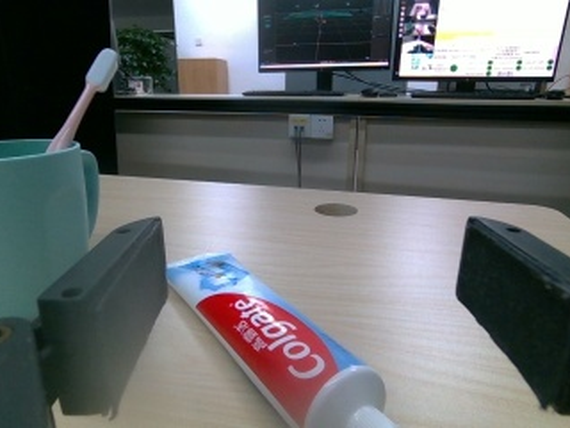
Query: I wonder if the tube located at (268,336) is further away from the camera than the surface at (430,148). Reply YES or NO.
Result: NO
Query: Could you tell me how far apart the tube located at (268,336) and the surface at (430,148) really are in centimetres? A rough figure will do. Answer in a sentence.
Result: The actual distance between the tube located at (268,336) and the surface at (430,148) is close to 133 cm.
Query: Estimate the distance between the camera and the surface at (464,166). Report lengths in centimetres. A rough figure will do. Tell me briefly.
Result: The scene depth at the surface at (464,166) is 135 cm.
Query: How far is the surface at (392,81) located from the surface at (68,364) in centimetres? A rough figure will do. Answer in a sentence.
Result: The estimated distance from the surface at (68,364) to the surface at (392,81) is 188 cm.
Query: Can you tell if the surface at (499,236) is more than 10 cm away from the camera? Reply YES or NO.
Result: NO
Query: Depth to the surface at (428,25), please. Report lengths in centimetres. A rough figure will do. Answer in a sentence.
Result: Along the camera's viewing axis, the surface at (428,25) is 151 cm out.
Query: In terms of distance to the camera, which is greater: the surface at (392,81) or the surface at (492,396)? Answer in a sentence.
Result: Measured from the camera, the farther of the surface at (392,81) and the surface at (492,396) is the surface at (392,81).
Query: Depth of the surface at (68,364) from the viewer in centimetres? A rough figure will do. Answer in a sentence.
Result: The z-distance from the camera to the surface at (68,364) is 6 cm.
